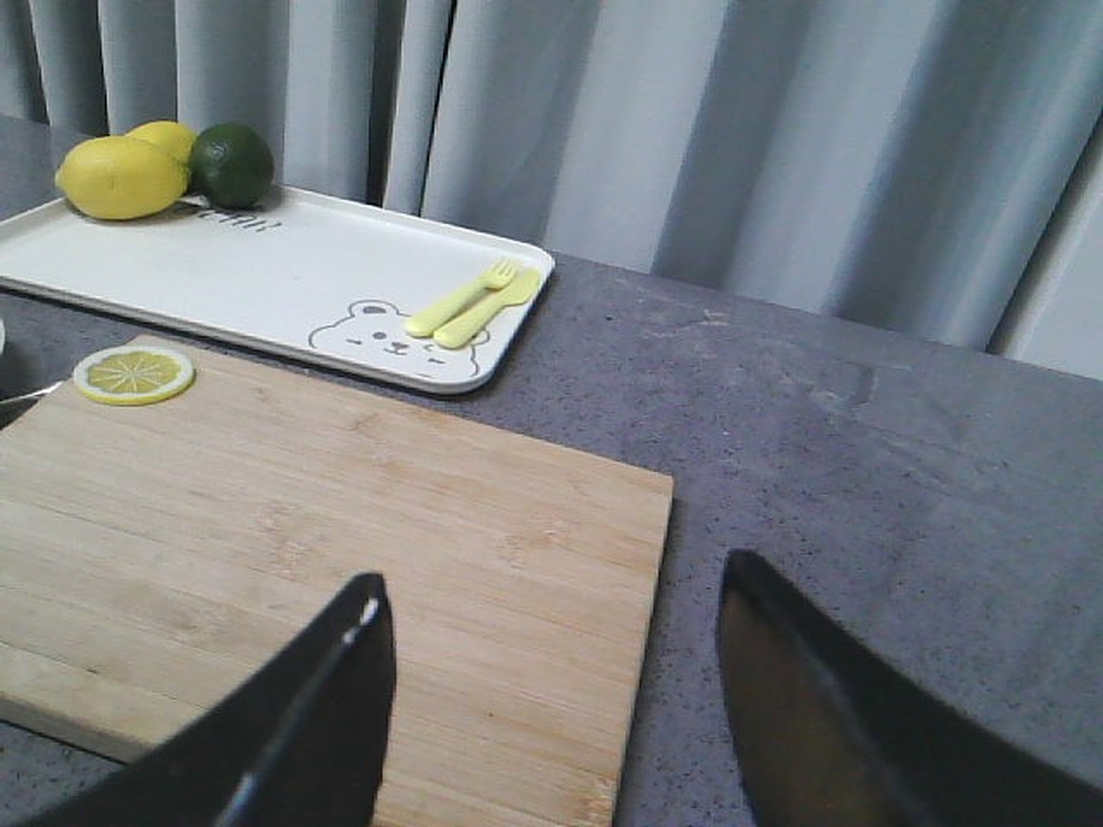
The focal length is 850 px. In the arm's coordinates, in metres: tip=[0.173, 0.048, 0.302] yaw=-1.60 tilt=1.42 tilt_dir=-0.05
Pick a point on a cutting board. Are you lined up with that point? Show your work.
Cutting board: at (178, 533)
Spot straight below the gripper: below the picture
Error right in the picture: about -0.145 m
Error up in the picture: about 0.207 m
Picture right, in the arm's axes = (cos(yaw), sin(yaw)) = (cos(-1.60), sin(-1.60)) = (-0.029, -1.000)
Picture up, in the arm's axes = (-sin(yaw), cos(yaw)) = (1.000, -0.029)
Move = error right * picture right + error up * picture up = -0.145 * (-0.029, -1.000) + 0.207 * (1.000, -0.029) = (0.211, 0.139) m
Target = tip + move = (0.173, 0.048) + (0.211, 0.139) = (0.384, 0.187) m
Length of the move = sqrt(0.211^2 + 0.139^2) = 0.253 m
Lined up (within 0.02 m)? 0.253 >= 0.02, so no
